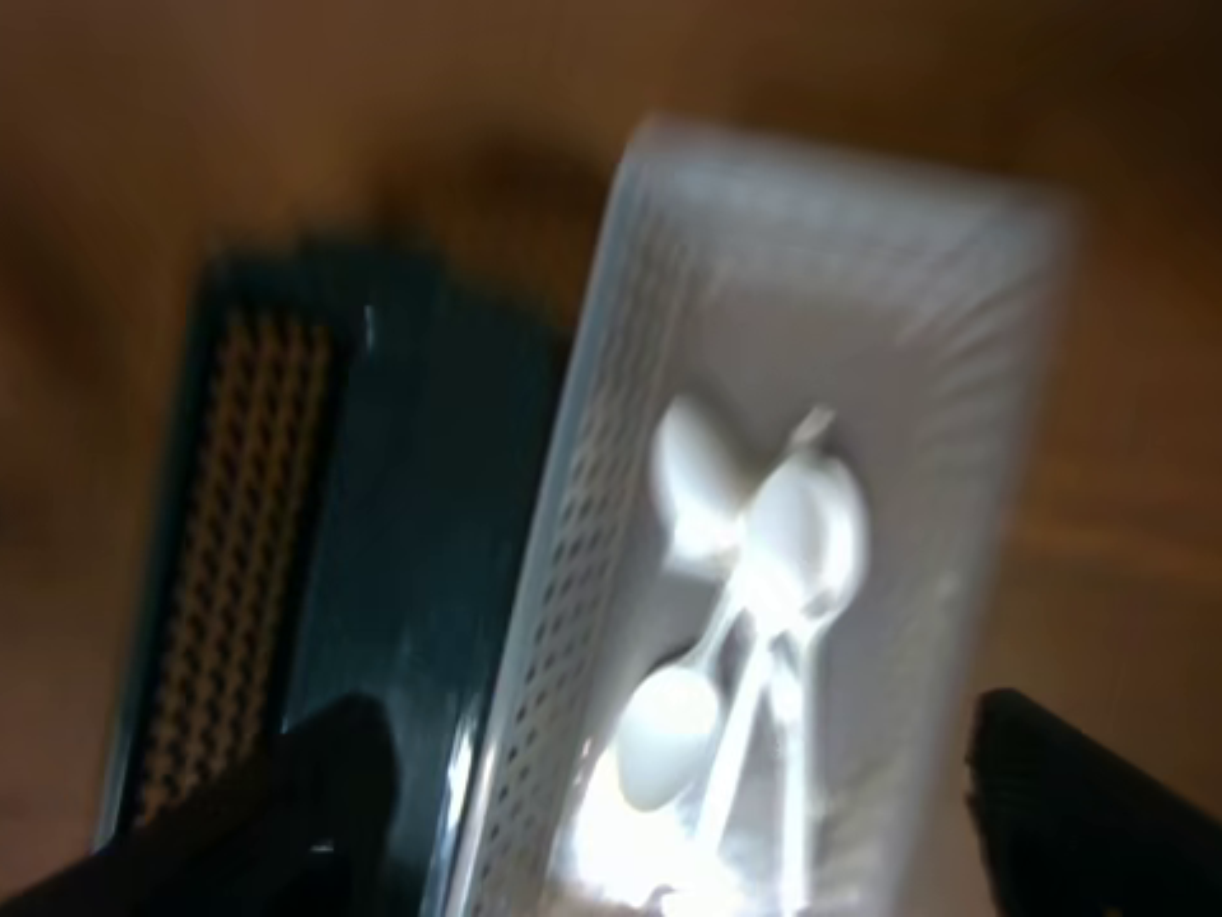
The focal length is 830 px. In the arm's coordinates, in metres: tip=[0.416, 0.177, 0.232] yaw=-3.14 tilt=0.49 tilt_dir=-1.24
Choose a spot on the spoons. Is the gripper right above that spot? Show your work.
Spoons: pixel (749, 599)
Spot straight below the gripper: (772, 563)
Gap right in the image ≈ -0.009 m
Gap up in the image ≈ -0.015 m
Image right, in the arm's axes = (cos(yaw), sin(yaw)) = (cos(-3.14), sin(-3.14)) = (-1.000, -0.002)
Image up, in the arm's axes = (-sin(yaw), cos(yaw)) = (0.002, -1.000)
Move = gap right · image right + gap up · image up = -0.009 · (-1.000, -0.002) + (-0.015) · (0.002, -1.000) = (0.009, 0.015) m
Goal = tip + move = (0.416, 0.177) + (0.009, 0.015) = (0.425, 0.192) m
Distance to move = √(0.009² + 0.015²) = 0.017 m
Lined up (within 0.02 m)? 0.017 < 0.02, so yes
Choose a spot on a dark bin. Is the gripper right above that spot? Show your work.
Dark bin: pixel (370, 510)
Spot straight below the gripper: (772, 563)
Gap right in the image ≈ -0.170 m
Gap up in the image ≈ 0.018 m
Image right, in the arm's axes = (cos(yaw), sin(yaw)) = (cos(-3.14), sin(-3.14)) = (-1.000, -0.002)
Image up, in the arm's axes = (-sin(yaw), cos(yaw)) = (0.002, -1.000)
Move = gap right · image right + gap up · image up = -0.170 · (-1.000, -0.002) + 0.018 · (0.002, -1.000) = (0.170, -0.018) m
Goal = tip + move = (0.416, 0.177) + (0.170, -0.018) = (0.586, 0.159) m
Distance to move = √(0.170² + (-0.018)²) = 0.171 m
Lined up (within 0.02 m)? 0.171 ≥ 0.02, so no
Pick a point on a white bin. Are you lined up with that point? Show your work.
White bin: pixel (996, 436)
Spot straight below the gripper: (772, 563)
Gap right in the image ≈ 0.086 m
Gap up in the image ≈ 0.051 m
Image right, in the arm's axes = (cos(yaw), sin(yaw)) = (cos(-3.14), sin(-3.14)) = (-1.000, -0.002)
Image up, in the arm's axes = (-sin(yaw), cos(yaw)) = (0.002, -1.000)
Move = gap right · image right + gap up · image up = 0.086 · (-1.000, -0.002) + 0.051 · (0.002, -1.000) = (-0.086, -0.051) m
Goal = tip + move = (0.416, 0.177) + (-0.086, -0.051) = (0.330, 0.126) m
Distance to move = √((-0.086)² + (-0.051)²) = 0.100 m
Lined up (within 0.02 m)? 0.100 ≥ 0.02, so no
